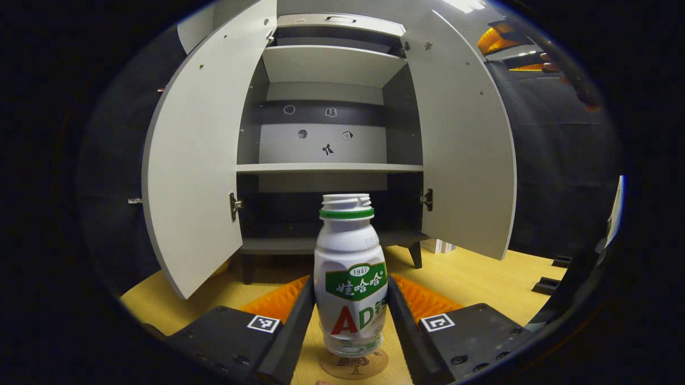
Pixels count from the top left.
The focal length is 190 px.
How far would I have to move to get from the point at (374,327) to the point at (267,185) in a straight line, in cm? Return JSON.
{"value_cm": 59.2}
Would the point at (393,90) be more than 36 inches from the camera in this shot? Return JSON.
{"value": false}
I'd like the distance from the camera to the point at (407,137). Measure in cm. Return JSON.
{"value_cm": 54.3}
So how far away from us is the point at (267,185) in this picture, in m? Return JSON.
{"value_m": 0.601}
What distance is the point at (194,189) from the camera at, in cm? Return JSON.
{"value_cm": 20.4}
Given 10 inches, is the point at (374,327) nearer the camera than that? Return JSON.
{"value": true}
